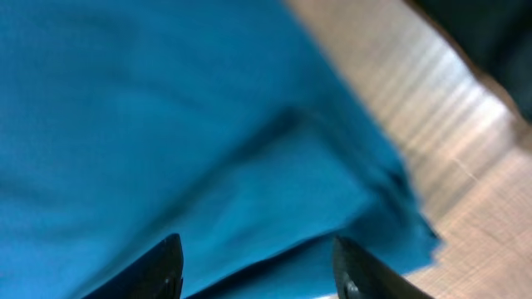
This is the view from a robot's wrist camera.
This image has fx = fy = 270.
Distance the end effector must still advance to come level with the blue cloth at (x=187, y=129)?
7.5 centimeters
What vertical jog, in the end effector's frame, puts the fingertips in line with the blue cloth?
up by 1.6 centimeters
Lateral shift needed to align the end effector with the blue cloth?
left by 4.5 centimeters
